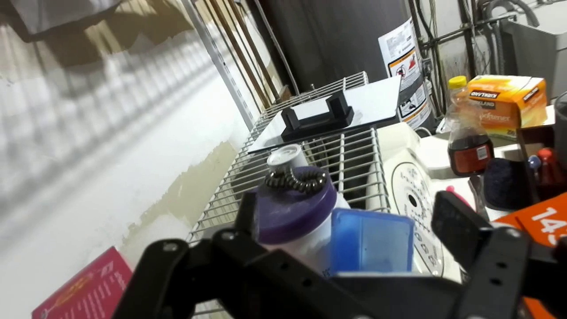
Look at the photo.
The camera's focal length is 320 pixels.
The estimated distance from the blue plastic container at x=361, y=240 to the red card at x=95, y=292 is 188mm.
